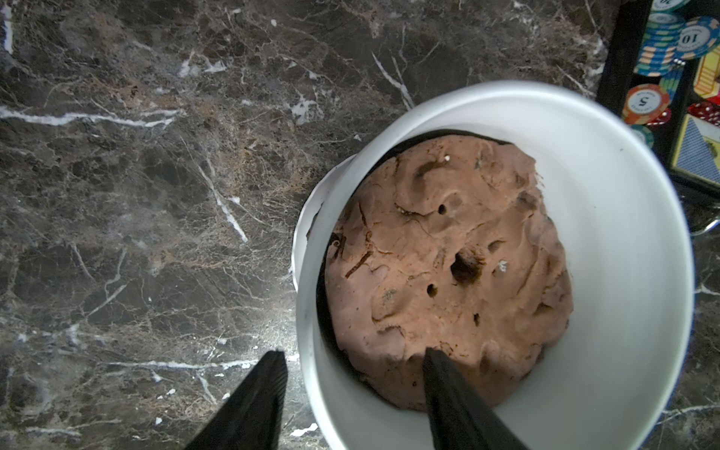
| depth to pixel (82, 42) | 23.5 cm |
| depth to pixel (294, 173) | 26.8 cm |
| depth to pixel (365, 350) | 15.1 cm |
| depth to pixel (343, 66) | 27.0 cm |
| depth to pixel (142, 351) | 25.5 cm |
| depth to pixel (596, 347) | 15.5 cm |
